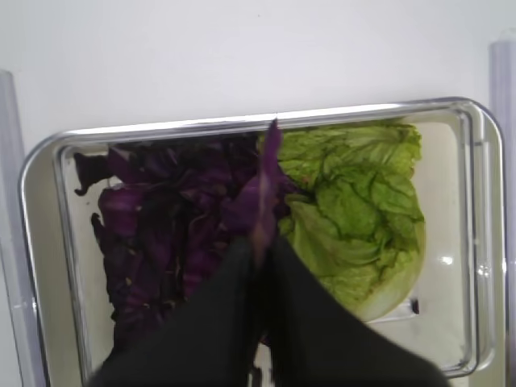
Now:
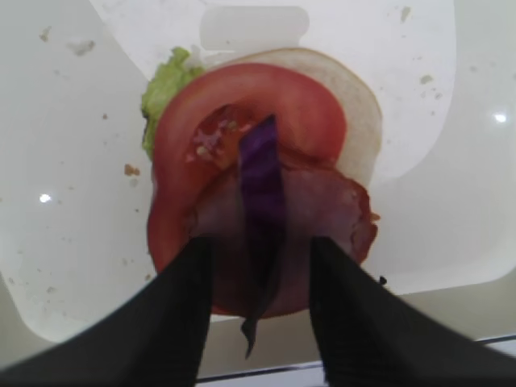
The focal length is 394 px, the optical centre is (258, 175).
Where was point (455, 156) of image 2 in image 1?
out of view
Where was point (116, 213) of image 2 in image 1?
out of view
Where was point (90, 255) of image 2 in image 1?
out of view
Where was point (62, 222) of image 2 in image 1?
out of view
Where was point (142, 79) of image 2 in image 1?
out of view
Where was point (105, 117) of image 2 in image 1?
out of view
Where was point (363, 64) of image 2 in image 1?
out of view
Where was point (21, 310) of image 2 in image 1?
out of view
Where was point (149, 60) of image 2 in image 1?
out of view
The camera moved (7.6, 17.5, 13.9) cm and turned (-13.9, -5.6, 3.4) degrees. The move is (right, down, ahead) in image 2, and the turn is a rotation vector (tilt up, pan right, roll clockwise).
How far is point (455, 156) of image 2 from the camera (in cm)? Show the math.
In image 1: out of view, so can't triangulate
Estimated depth: about 15.9 cm
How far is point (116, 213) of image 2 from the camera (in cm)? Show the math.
In image 1: out of view, so can't triangulate
Estimated depth: about 16.9 cm
